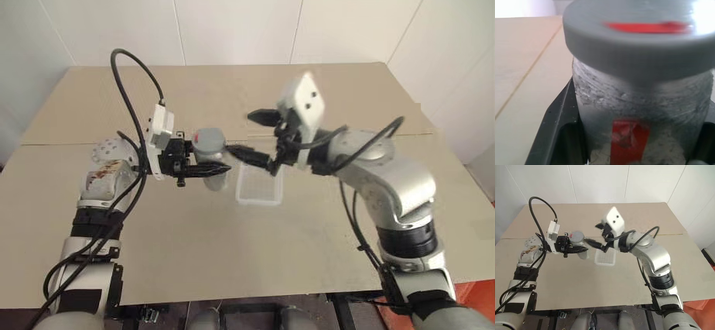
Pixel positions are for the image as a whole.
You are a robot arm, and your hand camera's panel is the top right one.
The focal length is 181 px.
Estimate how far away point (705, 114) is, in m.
0.060
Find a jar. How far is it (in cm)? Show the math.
Pixel: (644, 102)
Edges: (572, 76), (712, 77)
Span in pixels = √((712 - 572)² + (77 - 76)²) = 140 px
Actual span ≈ 4.6 cm
Depth = focal length × actual span / span in pixels = 181 × 4.6 / 140 = 5.9 cm
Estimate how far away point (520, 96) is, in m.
0.323
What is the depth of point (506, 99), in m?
0.316
